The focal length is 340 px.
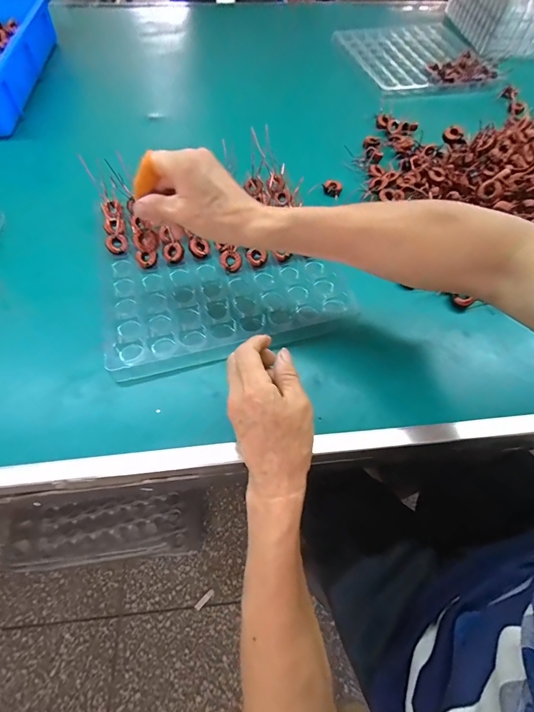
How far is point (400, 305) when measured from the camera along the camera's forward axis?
413 mm

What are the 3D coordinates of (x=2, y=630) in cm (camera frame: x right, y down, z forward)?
(-62.6, 65.0, 81.0)

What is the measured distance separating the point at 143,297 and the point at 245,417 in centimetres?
21.7

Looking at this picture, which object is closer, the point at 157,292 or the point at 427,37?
the point at 157,292

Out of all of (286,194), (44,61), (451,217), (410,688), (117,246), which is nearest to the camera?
(451,217)

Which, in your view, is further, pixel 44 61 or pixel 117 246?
pixel 44 61

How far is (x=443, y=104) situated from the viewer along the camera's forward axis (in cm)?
70.0

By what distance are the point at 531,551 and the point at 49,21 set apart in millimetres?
1223

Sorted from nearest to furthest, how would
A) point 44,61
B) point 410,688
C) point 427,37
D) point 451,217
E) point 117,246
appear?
point 451,217
point 410,688
point 117,246
point 44,61
point 427,37

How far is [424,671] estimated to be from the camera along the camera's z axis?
0.335 meters

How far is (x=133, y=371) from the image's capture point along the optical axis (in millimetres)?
358

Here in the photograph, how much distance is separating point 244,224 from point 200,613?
3.045ft

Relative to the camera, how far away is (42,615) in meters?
0.828

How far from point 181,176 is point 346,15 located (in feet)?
2.622

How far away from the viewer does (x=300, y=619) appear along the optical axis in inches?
10.66

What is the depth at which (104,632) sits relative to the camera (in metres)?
0.812

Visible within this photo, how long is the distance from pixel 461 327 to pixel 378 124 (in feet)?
1.450

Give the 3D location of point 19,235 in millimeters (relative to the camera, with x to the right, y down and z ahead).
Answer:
(-327, -159, 453)

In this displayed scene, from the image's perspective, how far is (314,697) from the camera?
0.849ft

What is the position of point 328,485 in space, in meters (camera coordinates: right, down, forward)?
(0.086, 0.181, 0.478)

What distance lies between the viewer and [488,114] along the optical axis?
66.7 cm

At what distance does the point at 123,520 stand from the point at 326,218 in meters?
0.653

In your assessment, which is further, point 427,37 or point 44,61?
point 427,37
